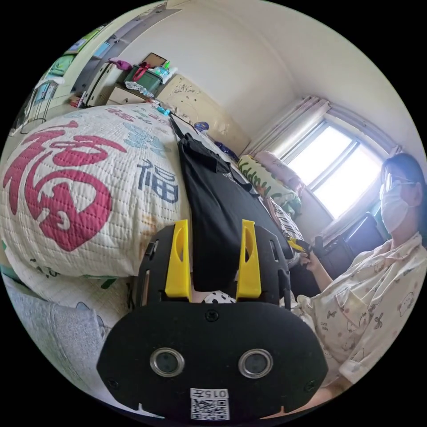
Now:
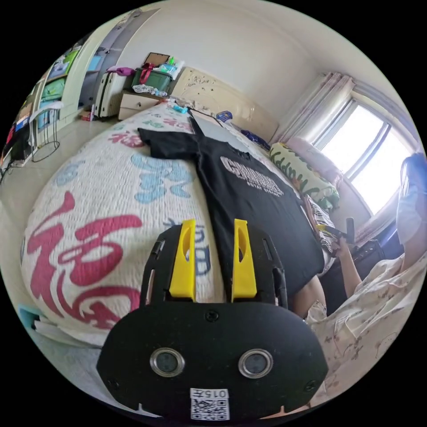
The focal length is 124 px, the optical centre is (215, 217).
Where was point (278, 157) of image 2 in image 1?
[245, 167]
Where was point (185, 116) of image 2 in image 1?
[166, 117]
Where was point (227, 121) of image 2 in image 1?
[203, 131]
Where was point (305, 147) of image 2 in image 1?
[271, 160]
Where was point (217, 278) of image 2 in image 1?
[183, 209]
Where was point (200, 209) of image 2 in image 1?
[173, 166]
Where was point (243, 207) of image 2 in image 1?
[210, 177]
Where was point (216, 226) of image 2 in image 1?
[185, 175]
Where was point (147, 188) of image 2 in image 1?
[133, 141]
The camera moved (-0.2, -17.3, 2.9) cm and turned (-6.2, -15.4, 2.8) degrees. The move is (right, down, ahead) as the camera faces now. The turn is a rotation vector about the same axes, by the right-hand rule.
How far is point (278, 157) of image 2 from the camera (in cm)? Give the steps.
Match in image 1: (245, 167)
Lens distortion: too large to triangulate
Depth by eye: about 173.5 cm
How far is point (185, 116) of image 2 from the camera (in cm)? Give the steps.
Match in image 1: (166, 117)
Lens distortion: too large to triangulate
Depth by eye: about 108.9 cm
